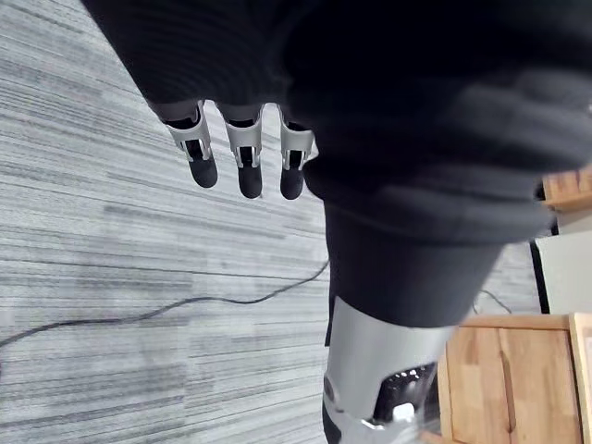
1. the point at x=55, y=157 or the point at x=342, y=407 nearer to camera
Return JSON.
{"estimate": "point at x=342, y=407"}
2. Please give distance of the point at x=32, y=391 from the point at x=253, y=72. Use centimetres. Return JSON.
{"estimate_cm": 61.1}
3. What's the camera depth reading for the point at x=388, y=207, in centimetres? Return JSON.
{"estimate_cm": 5.6}
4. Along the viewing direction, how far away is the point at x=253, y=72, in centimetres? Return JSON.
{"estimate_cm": 6.8}
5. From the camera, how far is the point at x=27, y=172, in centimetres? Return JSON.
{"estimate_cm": 46.5}
